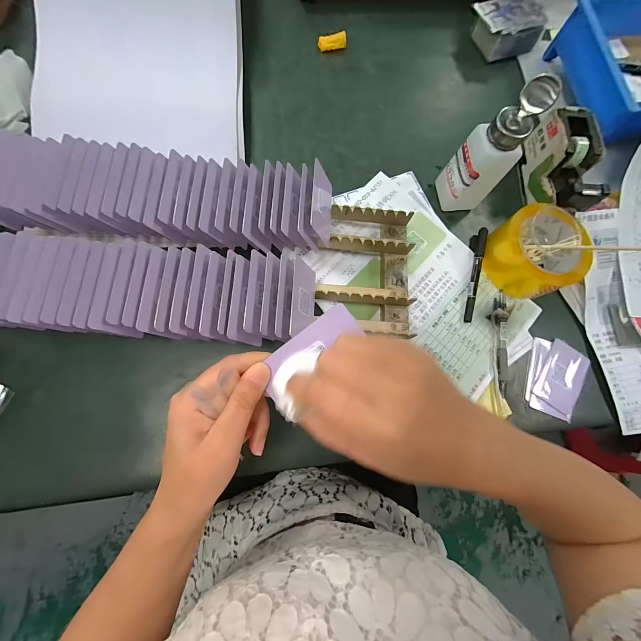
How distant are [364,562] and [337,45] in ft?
2.183

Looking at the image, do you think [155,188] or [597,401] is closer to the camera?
[155,188]

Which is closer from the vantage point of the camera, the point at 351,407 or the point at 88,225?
the point at 351,407

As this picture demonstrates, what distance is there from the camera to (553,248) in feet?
1.234

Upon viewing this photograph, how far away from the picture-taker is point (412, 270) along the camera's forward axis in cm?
39.6

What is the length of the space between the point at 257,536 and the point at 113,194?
41.2 centimetres

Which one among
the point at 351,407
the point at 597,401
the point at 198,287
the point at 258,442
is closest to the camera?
the point at 351,407

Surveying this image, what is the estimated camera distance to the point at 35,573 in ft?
3.007

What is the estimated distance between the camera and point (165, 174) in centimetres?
30.7

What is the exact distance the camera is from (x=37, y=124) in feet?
1.213

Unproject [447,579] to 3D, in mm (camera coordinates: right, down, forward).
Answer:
(92, 186, 212)

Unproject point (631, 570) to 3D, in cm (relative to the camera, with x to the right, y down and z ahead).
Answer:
(23.5, 18.9, 22.3)

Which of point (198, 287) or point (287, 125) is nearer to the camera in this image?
point (198, 287)

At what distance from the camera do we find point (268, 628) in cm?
18.4

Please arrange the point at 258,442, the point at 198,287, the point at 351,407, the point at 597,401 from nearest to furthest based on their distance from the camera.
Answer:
the point at 351,407 < the point at 258,442 < the point at 198,287 < the point at 597,401

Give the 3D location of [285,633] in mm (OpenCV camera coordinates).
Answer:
(-22, 195, 183)

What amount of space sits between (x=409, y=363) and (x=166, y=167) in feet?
1.029

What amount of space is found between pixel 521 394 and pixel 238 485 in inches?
15.92

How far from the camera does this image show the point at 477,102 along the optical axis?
1.564 feet

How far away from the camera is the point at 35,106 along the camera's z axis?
1.215 ft

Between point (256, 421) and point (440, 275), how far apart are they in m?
0.306

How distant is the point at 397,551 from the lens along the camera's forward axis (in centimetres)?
23.9

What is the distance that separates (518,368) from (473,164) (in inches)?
10.11
